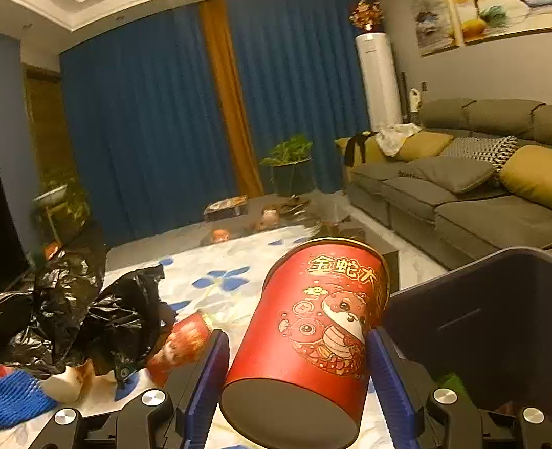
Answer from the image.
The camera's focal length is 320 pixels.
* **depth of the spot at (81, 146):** 298 cm
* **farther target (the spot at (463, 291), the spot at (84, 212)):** the spot at (84, 212)
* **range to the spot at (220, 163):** 329 cm
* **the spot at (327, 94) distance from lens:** 321 cm
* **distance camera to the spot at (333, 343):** 10 cm
